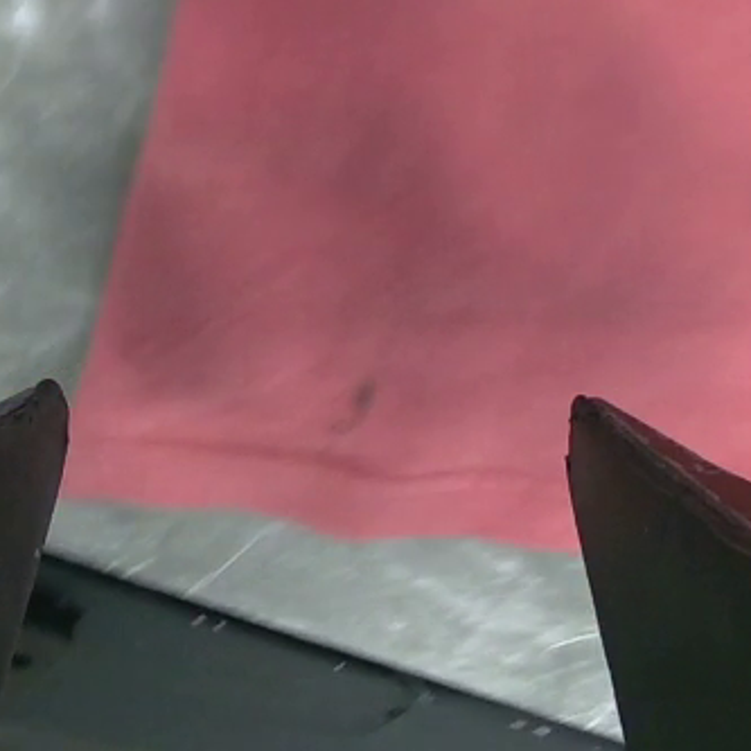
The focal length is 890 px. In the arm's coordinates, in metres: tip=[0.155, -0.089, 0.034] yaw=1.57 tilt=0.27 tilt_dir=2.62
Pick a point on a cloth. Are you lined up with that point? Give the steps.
Cloth: pixel (630, 84)
Where the gripper would land: (300, 308)
Gap right in the picture ≈ 0.057 m
Gap up in the picture ≈ 0.044 m
Picture right, in the arm's axes = (cos(yaw), sin(yaw)) = (cos(1.57), sin(1.57)) = (0.001, 1.000)
Picture up, in the arm's axes = (-sin(yaw), cos(yaw)) = (-1.000, 0.001)
Move = gap right · picture right + gap up · picture up = 0.057 · (0.001, 1.000) + 0.044 · (-1.000, 0.001) = (-0.044, 0.057) m
Target = tip + move = (0.155, -0.089) + (-0.044, 0.057) = (0.111, -0.032) m
Distance to move = √((-0.044)² + 0.057²) = 0.072 m
Lined up (within 0.02 m)? 0.072 ≥ 0.02, so no
